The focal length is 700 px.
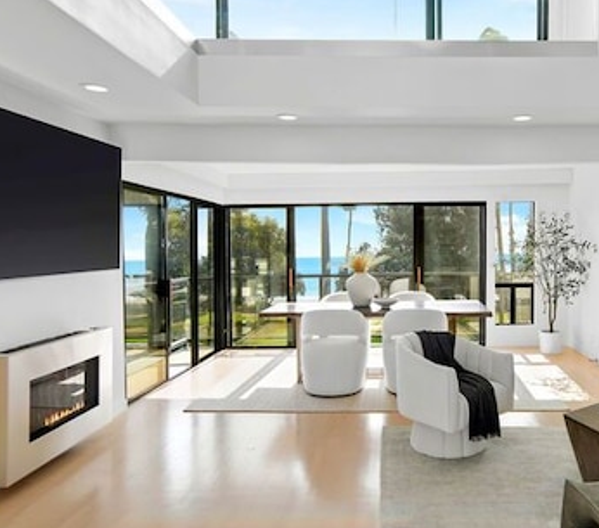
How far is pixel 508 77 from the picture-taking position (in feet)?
15.1

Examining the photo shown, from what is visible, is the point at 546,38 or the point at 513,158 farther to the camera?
the point at 513,158

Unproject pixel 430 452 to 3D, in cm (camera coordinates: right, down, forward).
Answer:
(86, 122, 469)

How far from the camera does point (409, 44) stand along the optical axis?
185 inches

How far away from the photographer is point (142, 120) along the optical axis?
18.5 ft

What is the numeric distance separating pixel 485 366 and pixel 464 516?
1.42 metres

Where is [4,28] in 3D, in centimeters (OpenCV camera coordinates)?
(-125, -101, 309)

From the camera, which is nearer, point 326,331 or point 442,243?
point 326,331

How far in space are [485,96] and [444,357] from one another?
1899mm

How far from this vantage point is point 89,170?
16.8 ft

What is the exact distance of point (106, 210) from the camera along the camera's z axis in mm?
5367

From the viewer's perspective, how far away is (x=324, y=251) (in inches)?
371

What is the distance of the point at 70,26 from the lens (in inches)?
121

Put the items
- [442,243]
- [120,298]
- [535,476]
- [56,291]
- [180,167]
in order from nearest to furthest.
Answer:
[535,476]
[56,291]
[120,298]
[180,167]
[442,243]

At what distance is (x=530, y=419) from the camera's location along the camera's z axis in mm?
5528

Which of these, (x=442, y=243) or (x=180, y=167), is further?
(x=442, y=243)

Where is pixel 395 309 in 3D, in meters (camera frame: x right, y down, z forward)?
(0.92, 0.42, 6.67)

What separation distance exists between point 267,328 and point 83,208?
4.82m

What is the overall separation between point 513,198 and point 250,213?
11.4ft

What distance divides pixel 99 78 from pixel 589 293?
20.2 ft

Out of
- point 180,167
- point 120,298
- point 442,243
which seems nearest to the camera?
point 120,298

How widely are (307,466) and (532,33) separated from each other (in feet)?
10.8

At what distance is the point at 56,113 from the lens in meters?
5.05
